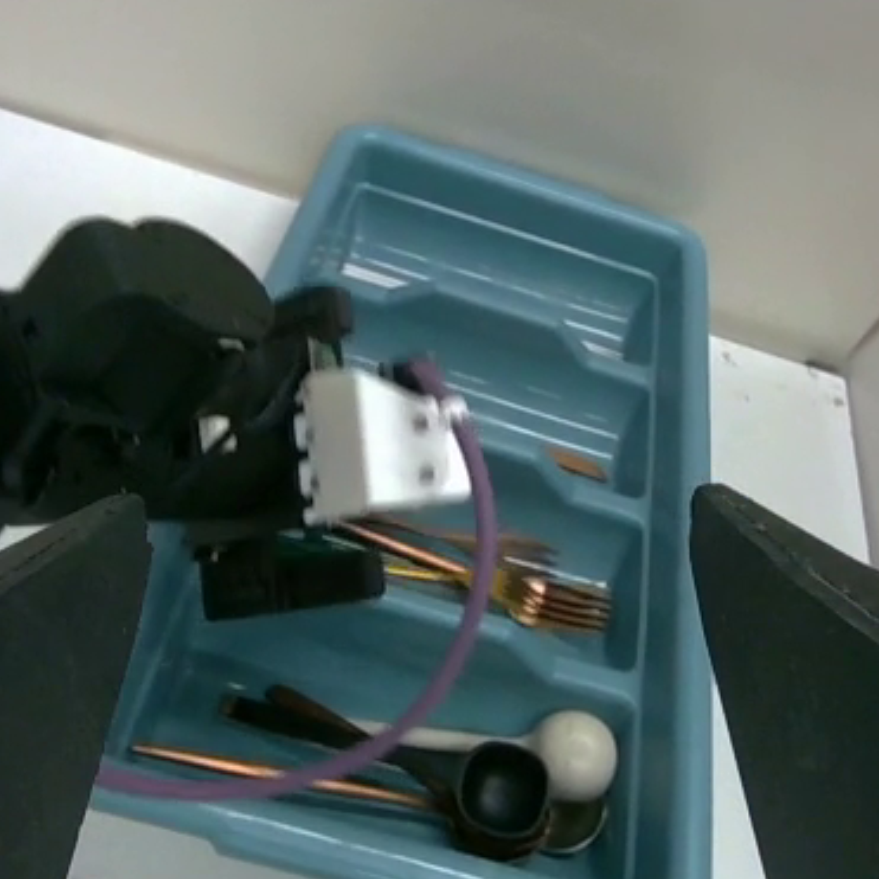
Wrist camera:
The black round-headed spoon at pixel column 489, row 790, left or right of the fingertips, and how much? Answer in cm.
Right 2.5cm

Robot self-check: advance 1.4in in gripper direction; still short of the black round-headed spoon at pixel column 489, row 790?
Yes

